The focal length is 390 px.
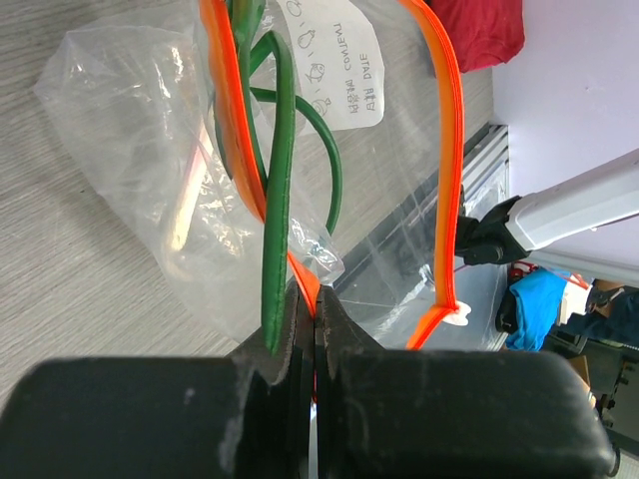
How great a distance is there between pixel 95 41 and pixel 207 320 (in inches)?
9.12

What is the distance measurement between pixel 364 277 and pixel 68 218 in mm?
355

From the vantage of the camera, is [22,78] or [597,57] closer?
[22,78]

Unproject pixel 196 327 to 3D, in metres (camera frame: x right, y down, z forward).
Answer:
(-0.111, 0.077, 0.351)

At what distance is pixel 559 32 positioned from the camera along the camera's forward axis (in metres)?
0.628

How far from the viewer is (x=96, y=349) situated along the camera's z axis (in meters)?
0.291

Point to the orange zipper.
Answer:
[225, 100]

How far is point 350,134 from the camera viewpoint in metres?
0.443

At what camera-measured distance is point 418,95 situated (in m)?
0.525

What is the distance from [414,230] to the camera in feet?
1.938

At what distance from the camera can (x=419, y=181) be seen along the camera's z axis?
1.881ft

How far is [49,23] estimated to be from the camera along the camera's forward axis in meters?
0.232

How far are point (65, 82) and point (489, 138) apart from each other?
701mm

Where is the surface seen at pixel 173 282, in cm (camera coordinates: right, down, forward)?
(-12.2, 3.4, 32.5)

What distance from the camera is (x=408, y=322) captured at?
2.100ft

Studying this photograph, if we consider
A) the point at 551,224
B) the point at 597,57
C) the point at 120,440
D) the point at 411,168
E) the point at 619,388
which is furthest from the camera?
the point at 619,388

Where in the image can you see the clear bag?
(129, 191)

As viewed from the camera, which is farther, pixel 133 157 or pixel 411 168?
pixel 411 168

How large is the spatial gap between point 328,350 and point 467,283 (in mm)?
759
